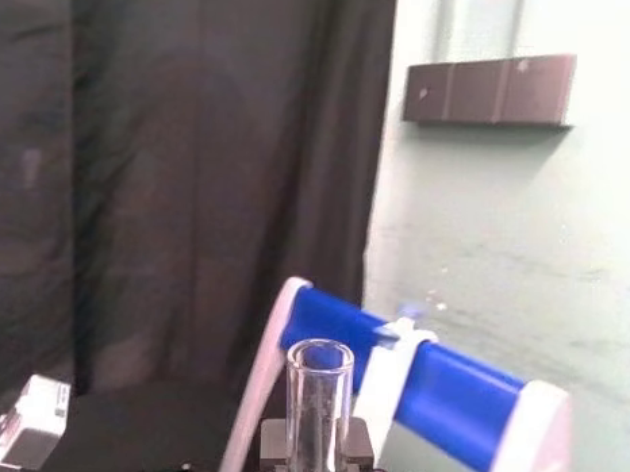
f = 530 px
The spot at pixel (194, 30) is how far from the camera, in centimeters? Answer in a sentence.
Seen from the camera, the spot at pixel (194, 30) lies at a depth of 76.4 centimetres.
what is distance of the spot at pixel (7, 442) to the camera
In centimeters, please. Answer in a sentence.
Seen from the camera, the spot at pixel (7, 442) lies at a depth of 29.3 centimetres.
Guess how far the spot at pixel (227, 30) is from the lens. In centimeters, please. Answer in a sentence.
The distance from the camera to the spot at pixel (227, 30) is 79.0 centimetres.
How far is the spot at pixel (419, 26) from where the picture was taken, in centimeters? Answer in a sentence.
The range from the camera to the spot at pixel (419, 26) is 90.8 centimetres.
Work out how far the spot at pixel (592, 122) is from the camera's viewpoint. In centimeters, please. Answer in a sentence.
The camera's distance to the spot at pixel (592, 122) comes out to 71.6 centimetres.
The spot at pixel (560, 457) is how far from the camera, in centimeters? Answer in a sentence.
The camera is separated from the spot at pixel (560, 457) by 36.4 centimetres.
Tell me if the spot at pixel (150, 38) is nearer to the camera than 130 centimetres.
Yes.
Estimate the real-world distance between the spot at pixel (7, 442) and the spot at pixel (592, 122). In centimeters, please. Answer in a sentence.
The actual distance between the spot at pixel (7, 442) and the spot at pixel (592, 122) is close to 73.2 centimetres.
